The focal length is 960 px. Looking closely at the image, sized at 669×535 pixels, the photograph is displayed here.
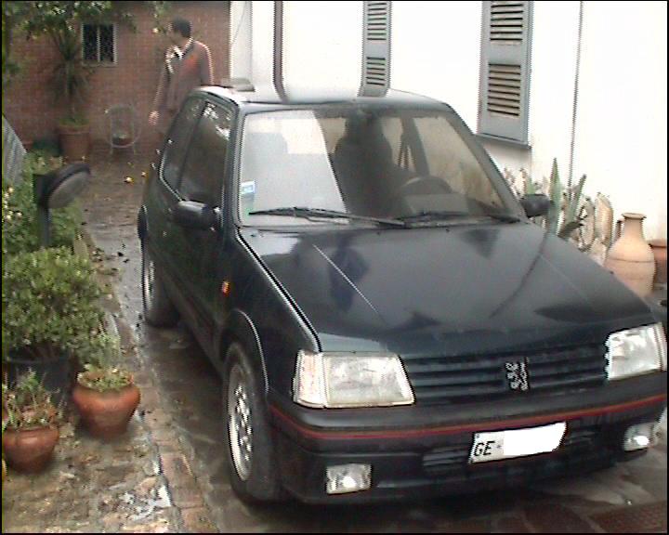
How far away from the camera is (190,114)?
6.13 m

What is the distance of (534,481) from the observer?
3719 millimetres

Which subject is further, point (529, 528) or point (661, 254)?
point (661, 254)

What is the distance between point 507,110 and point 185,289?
448cm

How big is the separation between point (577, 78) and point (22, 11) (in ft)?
16.2

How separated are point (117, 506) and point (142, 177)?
33.0ft

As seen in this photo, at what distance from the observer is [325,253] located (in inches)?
168

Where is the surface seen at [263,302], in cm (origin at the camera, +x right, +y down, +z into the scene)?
(-30, 15, 402)

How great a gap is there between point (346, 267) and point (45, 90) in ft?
40.8

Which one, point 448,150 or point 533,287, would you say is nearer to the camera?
point 533,287

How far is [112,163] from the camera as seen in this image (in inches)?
585

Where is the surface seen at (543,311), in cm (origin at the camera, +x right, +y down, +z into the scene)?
(83, 18, 384)

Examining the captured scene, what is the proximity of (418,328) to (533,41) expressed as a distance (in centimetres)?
534

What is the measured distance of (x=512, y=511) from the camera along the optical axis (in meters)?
3.92

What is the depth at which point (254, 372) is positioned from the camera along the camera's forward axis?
3.95m

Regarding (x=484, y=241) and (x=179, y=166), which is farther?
(x=179, y=166)

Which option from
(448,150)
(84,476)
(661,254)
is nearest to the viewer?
(84,476)

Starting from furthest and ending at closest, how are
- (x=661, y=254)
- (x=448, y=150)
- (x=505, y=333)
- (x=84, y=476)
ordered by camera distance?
(x=661, y=254), (x=448, y=150), (x=84, y=476), (x=505, y=333)

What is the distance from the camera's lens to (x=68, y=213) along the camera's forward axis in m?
7.78

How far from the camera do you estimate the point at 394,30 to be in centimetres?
1130

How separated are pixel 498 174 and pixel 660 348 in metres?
1.58

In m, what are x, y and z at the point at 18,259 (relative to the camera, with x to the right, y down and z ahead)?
(-1.67, -0.04, 5.09)

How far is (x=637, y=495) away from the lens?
4.08 m
